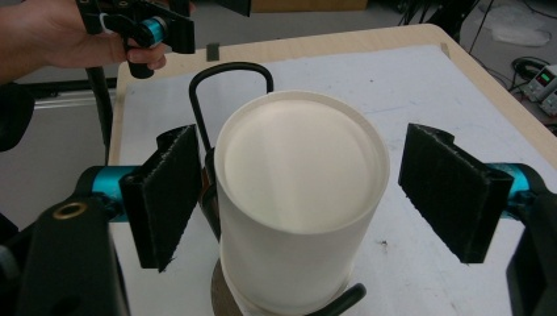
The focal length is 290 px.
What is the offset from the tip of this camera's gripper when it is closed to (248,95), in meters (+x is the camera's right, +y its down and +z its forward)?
(-0.050, -0.093, 0.287)

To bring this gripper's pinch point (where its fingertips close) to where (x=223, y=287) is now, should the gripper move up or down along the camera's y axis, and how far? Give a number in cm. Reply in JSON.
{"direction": "down", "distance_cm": 10.3}

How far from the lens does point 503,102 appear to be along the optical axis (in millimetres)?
428

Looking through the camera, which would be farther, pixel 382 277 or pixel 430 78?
pixel 430 78

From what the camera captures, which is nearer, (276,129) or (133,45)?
(276,129)

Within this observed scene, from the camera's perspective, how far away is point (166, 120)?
1.203 ft

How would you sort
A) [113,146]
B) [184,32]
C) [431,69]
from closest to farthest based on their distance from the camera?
[184,32]
[113,146]
[431,69]

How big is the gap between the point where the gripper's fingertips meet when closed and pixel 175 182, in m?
0.049

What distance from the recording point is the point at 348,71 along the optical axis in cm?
43.7

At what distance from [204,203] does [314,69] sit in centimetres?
32.4

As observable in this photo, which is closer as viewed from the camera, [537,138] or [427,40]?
[537,138]

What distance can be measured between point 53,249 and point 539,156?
47.6cm

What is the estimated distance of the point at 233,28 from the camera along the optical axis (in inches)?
65.03

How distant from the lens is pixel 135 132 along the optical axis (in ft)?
1.160

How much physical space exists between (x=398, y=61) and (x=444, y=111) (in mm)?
117

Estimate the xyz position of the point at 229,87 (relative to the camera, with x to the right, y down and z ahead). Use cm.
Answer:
(-7.0, -9.9, 40.7)

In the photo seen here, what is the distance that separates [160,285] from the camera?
9.87 inches

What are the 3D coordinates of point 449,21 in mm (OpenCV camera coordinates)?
(708, -559, 1168)

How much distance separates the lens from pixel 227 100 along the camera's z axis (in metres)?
0.391

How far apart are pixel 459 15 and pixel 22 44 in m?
1.380

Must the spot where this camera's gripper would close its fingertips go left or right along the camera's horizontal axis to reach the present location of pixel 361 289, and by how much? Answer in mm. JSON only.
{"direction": "right", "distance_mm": 32}

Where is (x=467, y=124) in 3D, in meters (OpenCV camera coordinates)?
(0.255, -0.044, 0.382)

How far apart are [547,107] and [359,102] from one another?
1.509 meters

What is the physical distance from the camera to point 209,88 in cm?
40.4

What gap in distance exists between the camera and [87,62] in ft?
0.951

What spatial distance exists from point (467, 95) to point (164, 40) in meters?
0.419

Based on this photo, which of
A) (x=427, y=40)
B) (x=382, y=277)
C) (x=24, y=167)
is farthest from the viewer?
(x=24, y=167)
